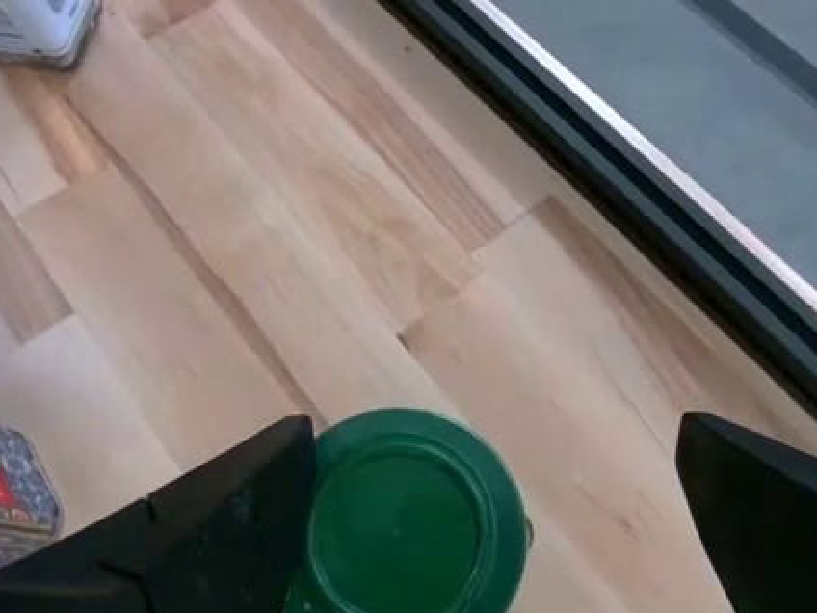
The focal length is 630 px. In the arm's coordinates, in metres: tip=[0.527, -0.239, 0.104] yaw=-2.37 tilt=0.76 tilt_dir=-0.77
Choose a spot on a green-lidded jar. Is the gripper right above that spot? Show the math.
Green-lidded jar: at (407, 540)
Where the gripper would land: (512, 451)
Offset right in the image ~ -0.018 m
Offset up in the image ~ -0.014 m
Image right, in the arm's axes = (cos(yaw), sin(yaw)) = (cos(-2.37), sin(-2.37)) = (-0.717, -0.697)
Image up, in the arm's axes = (-sin(yaw), cos(yaw)) = (0.697, -0.717)
Move = offset right * image right + offset up * image up = -0.018 * (-0.717, -0.697) + (-0.014) * (0.697, -0.717) = (0.003, 0.023) m
Goal = tip + move = (0.527, -0.239) + (0.003, 0.023) = (0.530, -0.216) m
Length of the move = sqrt(0.003**2 + 0.023**2) = 0.023 m
Lined up (within 0.02 m)? 0.023 >= 0.02, so no
